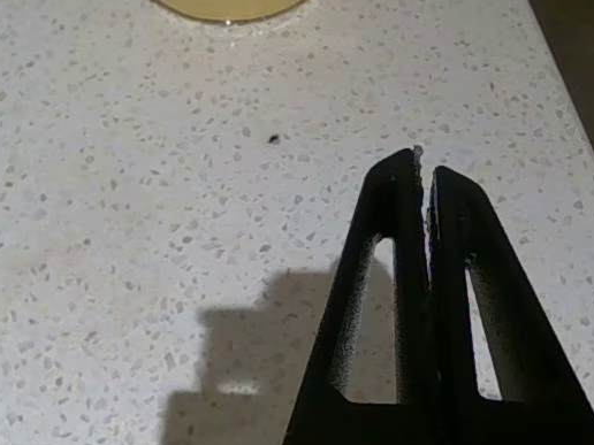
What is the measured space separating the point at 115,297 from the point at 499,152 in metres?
0.157

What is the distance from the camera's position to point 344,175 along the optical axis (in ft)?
0.966

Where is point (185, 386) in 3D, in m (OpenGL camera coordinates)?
(-0.039, -0.058, -0.266)

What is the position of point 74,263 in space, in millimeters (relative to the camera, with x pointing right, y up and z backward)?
(-84, -16, -289)

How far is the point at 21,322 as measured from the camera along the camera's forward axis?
0.922 ft

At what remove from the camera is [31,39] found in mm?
337

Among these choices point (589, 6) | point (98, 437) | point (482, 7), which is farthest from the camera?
point (589, 6)

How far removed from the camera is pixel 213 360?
0.882ft

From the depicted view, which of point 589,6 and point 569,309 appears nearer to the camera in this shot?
point 569,309

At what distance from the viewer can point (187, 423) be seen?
26.0 cm

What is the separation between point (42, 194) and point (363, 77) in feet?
0.455

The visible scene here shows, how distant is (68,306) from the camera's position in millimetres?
282

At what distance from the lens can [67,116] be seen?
31.8 centimetres

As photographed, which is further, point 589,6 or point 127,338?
point 589,6

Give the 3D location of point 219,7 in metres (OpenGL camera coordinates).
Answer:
(-0.033, 0.092, -0.322)

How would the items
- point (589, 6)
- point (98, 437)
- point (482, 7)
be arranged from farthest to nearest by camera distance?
point (589, 6) → point (482, 7) → point (98, 437)

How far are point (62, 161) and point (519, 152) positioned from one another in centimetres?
18.4

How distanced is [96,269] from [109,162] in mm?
46

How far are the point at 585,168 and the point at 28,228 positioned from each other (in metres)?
0.218

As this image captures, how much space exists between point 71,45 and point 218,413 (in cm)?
17.7

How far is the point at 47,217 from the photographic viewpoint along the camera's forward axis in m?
0.299

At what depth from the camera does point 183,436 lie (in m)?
0.258

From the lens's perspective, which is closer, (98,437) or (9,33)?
(98,437)
